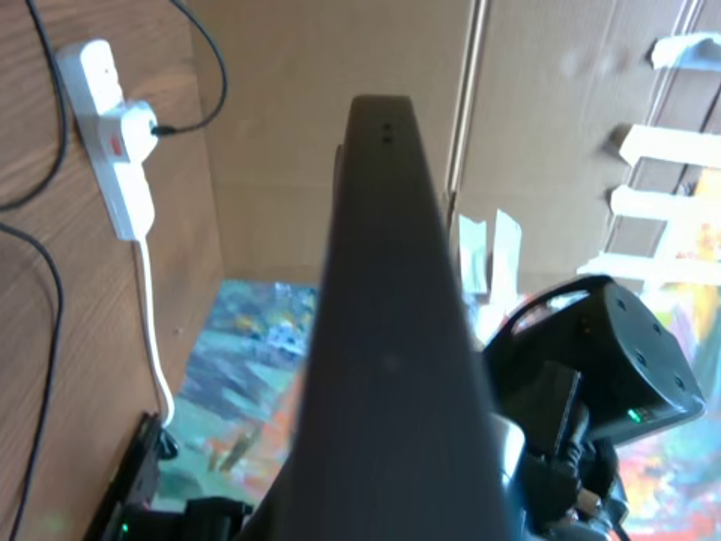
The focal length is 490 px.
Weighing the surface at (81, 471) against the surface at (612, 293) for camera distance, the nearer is the surface at (612, 293).
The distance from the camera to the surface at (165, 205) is 66.9 cm.
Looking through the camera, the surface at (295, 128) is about 82.5 cm away.
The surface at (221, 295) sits 102.1 cm from the camera.
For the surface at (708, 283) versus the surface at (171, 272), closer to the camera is the surface at (171, 272).
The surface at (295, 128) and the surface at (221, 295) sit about 39.7 cm from each other.
